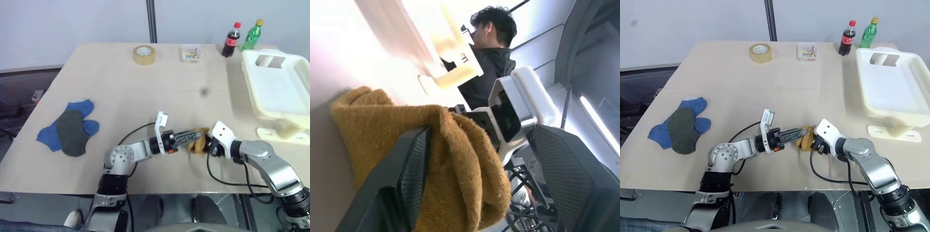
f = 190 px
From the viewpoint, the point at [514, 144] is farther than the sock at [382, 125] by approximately 0.045 m.
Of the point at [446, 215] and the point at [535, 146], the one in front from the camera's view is the point at [446, 215].
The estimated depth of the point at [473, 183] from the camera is 0.086 m.
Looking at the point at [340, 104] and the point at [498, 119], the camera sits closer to the point at [340, 104].
